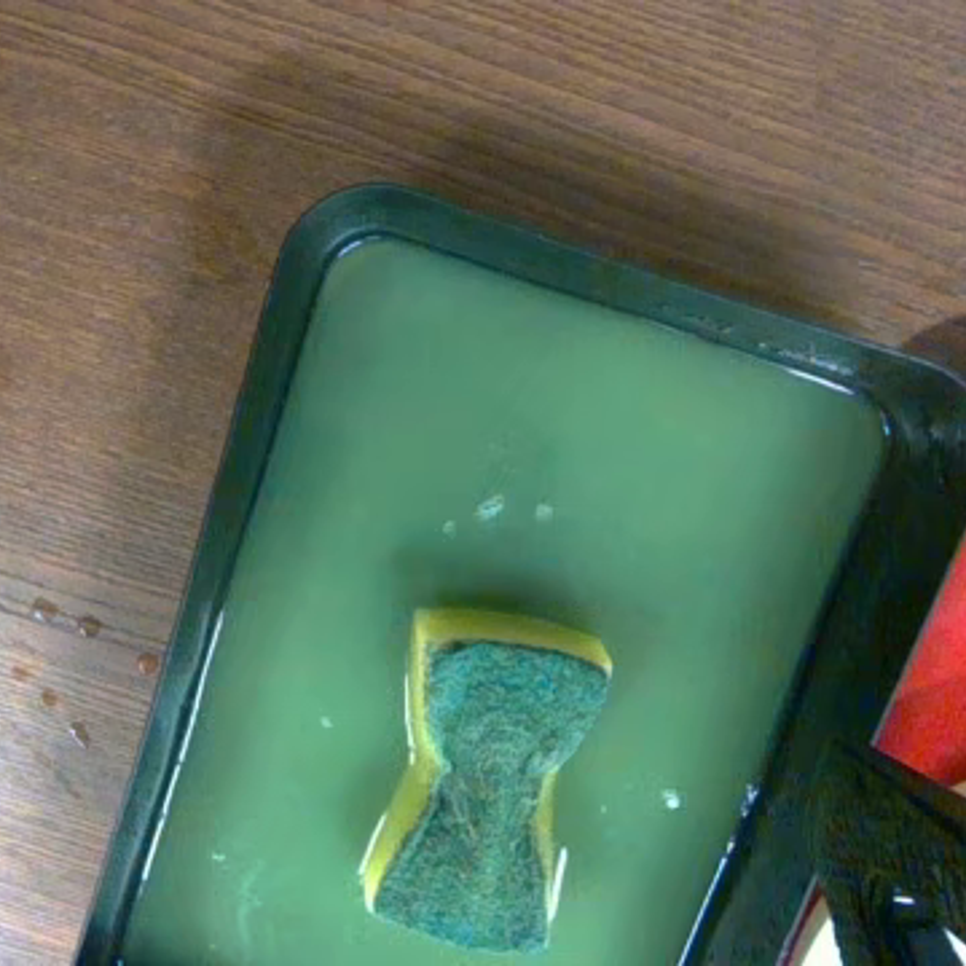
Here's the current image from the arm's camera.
Question: How far forward along the tool axis does the sponge at x=508, y=672 sit relative to the gripper's fingertips in m?
Answer: 0.123 meters

Question: Lateral offset direction of the sponge at x=508, y=672 relative to the TCP: left or right?
Answer: Right

